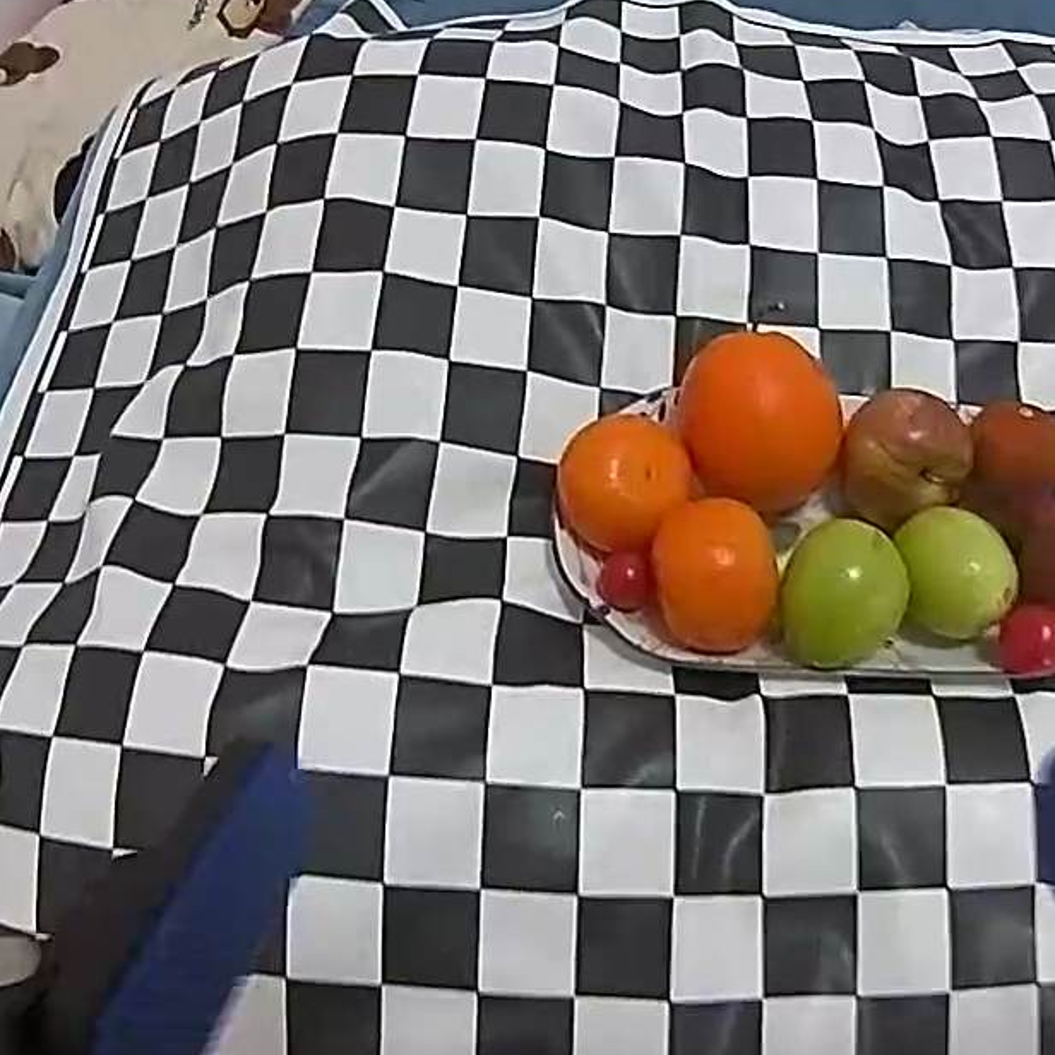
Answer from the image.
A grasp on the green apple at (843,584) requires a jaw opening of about 5.4 centimeters.
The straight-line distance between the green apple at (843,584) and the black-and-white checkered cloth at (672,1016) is 19.3 centimeters.
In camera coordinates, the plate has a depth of 46.0 centimeters.
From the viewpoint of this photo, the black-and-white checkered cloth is 38.3 centimeters away.
